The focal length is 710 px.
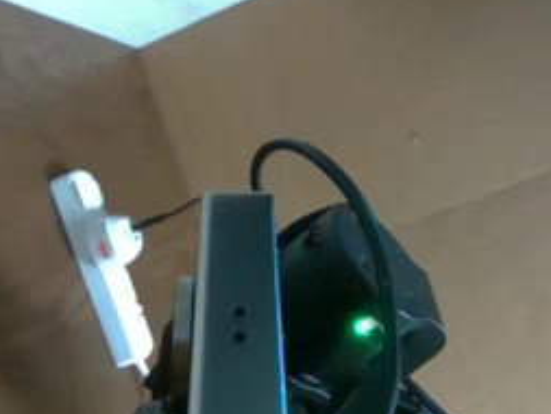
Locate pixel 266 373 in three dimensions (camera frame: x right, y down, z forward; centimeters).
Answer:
(-0.1, 1.9, 8.1)

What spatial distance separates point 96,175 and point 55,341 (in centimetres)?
26.7

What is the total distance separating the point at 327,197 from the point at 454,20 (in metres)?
0.321

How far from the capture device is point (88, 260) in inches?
28.75

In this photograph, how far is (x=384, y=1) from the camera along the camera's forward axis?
3.513 ft

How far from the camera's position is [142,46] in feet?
3.806

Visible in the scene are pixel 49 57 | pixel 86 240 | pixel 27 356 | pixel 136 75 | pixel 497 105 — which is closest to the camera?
pixel 27 356

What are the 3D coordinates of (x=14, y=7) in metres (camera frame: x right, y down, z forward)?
(-0.300, -0.228, 0.793)

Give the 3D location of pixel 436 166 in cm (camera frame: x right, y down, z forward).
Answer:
(23.8, -6.0, 106.3)

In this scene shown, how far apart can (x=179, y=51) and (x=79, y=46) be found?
23.8 cm

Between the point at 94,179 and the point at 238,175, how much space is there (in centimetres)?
32.6

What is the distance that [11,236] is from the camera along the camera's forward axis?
63.2 cm

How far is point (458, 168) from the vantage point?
1.057 m

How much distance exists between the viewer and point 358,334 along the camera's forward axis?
0.870ft

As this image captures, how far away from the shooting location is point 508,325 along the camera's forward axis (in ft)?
3.445

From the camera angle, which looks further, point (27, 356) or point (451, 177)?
point (451, 177)

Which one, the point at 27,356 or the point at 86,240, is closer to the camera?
the point at 27,356

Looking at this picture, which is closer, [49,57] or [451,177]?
[49,57]

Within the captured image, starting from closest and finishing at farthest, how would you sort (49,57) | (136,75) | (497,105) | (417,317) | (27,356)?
(417,317)
(27,356)
(49,57)
(497,105)
(136,75)

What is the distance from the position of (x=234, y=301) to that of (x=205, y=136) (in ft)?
3.481

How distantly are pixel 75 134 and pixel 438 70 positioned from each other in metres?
0.543

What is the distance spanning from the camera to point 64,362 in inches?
25.35

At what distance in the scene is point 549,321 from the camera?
3.412 ft
